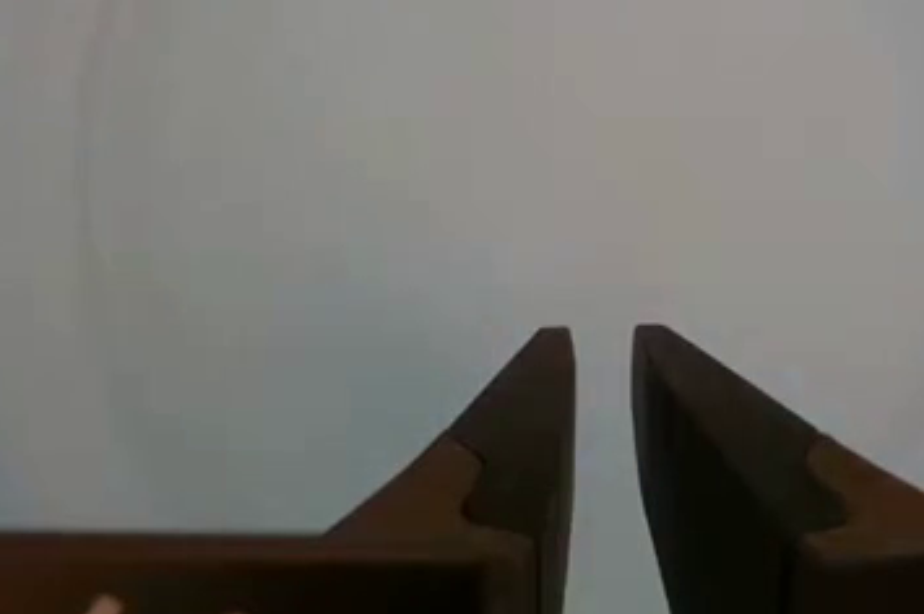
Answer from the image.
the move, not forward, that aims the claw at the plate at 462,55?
Translate 21 mm left and 27 mm up.
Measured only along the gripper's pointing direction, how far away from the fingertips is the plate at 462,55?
Approximately 70 mm.
